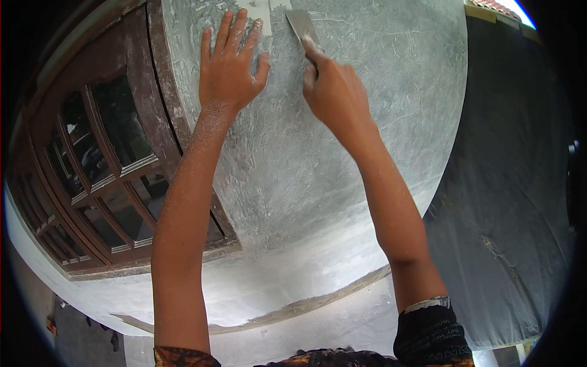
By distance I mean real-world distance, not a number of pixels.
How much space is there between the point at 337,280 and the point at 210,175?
98.6 cm

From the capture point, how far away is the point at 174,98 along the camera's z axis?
25.5cm

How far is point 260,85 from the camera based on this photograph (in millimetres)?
248

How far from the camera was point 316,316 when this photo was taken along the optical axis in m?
1.261

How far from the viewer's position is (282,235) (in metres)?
0.523

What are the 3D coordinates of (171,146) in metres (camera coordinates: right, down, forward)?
(-0.238, -0.081, 0.307)

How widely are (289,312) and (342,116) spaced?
1.364 meters

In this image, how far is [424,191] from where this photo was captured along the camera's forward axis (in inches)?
27.21

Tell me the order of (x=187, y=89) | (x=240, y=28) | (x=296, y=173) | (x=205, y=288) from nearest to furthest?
(x=240, y=28), (x=187, y=89), (x=296, y=173), (x=205, y=288)

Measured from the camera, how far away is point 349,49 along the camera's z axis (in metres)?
0.273

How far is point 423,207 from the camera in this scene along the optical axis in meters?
0.788

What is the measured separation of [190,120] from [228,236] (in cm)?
34.3

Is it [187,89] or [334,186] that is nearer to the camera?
[187,89]

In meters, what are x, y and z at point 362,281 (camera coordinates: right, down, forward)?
(0.518, 0.699, 1.214)

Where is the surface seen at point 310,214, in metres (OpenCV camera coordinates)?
(0.046, 0.072, 0.506)

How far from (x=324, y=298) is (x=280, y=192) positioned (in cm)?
106.2

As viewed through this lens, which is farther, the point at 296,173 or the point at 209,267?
the point at 209,267

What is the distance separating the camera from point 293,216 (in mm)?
487

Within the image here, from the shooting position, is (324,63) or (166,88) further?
(166,88)

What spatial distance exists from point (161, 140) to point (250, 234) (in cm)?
31.9

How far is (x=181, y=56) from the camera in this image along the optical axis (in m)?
0.195

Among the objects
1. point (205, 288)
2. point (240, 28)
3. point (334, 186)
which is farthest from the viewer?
point (205, 288)

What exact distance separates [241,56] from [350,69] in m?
0.148
